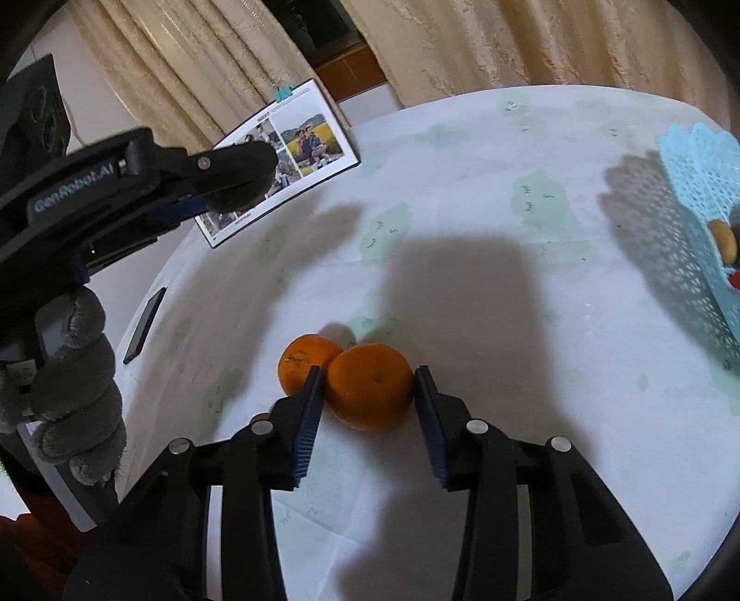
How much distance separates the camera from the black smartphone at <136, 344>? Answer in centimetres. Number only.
37.6

